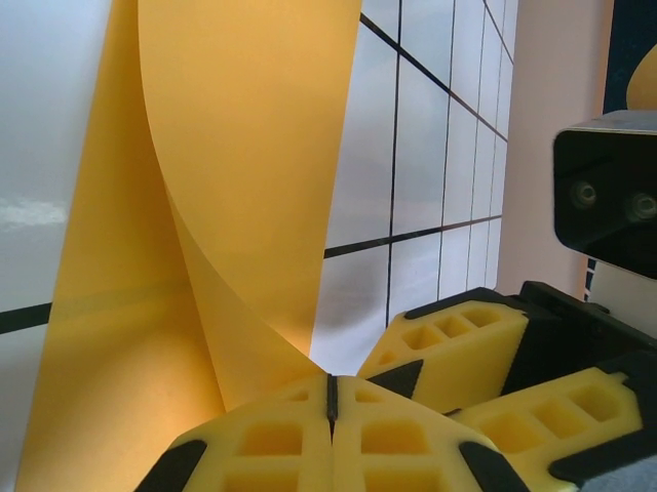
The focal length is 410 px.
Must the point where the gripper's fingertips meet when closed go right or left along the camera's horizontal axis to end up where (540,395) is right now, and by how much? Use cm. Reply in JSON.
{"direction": "right", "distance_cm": 5.2}

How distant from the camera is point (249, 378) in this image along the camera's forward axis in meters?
0.11

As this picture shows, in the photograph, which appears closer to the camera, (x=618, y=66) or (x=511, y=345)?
(x=511, y=345)

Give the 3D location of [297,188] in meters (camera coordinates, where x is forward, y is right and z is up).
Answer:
(0.145, -0.010, 0.021)

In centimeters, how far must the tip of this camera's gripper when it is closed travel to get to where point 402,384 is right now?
3.5

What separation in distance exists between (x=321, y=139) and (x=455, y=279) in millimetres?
244

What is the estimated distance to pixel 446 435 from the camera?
66mm

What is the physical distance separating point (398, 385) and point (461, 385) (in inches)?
0.95

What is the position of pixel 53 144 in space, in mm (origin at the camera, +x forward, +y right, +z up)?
(77, -52, 20)

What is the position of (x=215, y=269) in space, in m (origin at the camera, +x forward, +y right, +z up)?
(0.115, -0.031, -0.006)

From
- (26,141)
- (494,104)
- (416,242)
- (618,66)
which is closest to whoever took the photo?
(26,141)

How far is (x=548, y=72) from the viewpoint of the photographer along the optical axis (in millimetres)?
576

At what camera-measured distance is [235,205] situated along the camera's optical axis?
0.12 meters

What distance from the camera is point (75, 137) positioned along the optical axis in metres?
0.08

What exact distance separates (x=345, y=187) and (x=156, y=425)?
11.4 cm

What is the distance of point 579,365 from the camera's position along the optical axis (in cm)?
13.5

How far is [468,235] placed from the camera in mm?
388

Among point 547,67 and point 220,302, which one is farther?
point 547,67

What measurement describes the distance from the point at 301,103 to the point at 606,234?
109 millimetres

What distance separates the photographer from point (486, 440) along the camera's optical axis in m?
0.07

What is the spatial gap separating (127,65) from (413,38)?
183 mm

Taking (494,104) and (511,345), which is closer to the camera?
(511,345)

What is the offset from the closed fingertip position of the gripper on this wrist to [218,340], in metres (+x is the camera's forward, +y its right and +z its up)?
(0.013, -0.030, 0.010)

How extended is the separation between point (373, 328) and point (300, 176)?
101mm

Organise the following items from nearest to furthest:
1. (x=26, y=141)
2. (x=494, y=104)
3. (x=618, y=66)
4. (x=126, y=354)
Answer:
(x=26, y=141)
(x=126, y=354)
(x=494, y=104)
(x=618, y=66)

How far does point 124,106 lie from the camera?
88 millimetres

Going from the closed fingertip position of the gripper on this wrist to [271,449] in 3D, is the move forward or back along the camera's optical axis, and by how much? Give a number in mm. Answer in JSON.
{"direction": "back", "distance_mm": 20}
